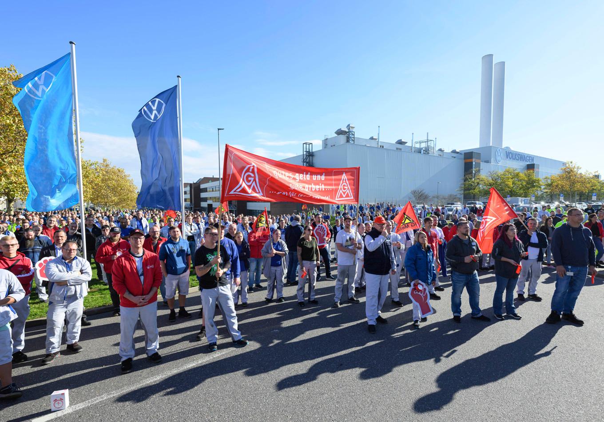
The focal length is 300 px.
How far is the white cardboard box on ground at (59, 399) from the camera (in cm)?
345.3
